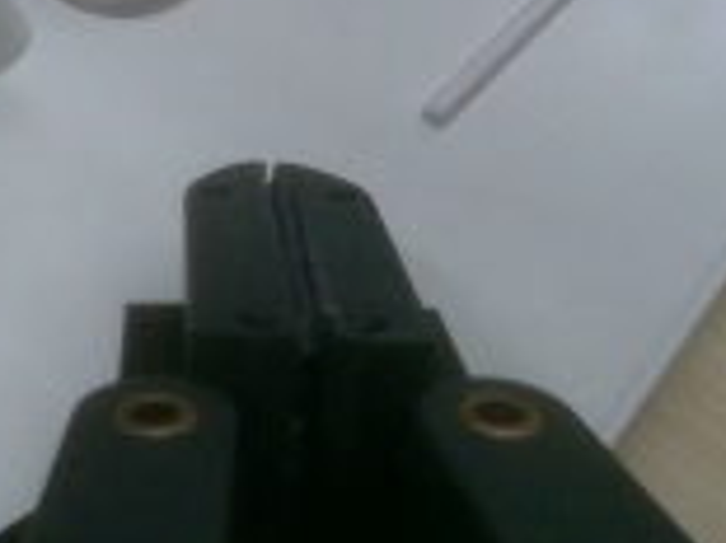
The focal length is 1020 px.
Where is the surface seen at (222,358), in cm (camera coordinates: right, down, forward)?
(-1.1, 0.6, 7.5)

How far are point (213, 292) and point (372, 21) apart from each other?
0.242ft

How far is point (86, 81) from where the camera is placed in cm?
12.9

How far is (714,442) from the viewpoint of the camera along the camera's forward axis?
133 millimetres

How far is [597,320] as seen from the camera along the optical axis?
0.412 ft

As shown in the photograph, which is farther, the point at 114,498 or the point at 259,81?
the point at 259,81

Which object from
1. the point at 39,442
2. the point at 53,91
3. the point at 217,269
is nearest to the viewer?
the point at 217,269

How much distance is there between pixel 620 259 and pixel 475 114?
2.6 cm

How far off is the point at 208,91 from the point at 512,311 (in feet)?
0.154

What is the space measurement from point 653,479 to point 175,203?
0.065 metres

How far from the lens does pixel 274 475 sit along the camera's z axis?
0.076 metres

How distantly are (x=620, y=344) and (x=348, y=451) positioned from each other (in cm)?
5.6

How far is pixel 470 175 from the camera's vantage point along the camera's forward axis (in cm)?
13.3

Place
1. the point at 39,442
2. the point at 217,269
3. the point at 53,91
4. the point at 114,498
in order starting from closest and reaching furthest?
the point at 114,498 → the point at 217,269 → the point at 39,442 → the point at 53,91

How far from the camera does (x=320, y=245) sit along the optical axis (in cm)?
8.8

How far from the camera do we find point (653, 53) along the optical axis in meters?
0.149

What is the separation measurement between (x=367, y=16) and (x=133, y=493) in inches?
3.81

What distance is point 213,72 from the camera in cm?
13.3

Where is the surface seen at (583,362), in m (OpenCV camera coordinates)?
(0.024, 0.010, 0.122)

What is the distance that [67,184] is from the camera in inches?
4.75

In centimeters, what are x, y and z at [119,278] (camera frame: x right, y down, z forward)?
(-2.8, 0.1, 11.6)

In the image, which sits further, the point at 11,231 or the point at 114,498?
the point at 11,231

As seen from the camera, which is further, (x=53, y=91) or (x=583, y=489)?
(x=53, y=91)
